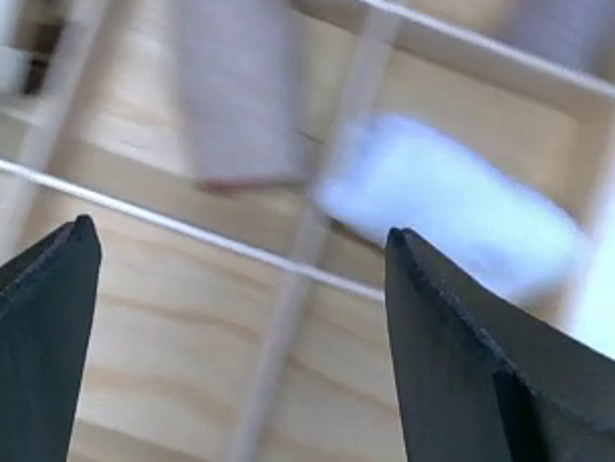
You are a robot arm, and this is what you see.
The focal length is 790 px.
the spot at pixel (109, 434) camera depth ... 13.5 inches
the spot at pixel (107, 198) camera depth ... 11.6 inches
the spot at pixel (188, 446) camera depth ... 13.7 inches
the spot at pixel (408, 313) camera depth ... 5.1 inches
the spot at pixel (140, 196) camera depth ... 13.4 inches
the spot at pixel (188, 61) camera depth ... 12.1 inches
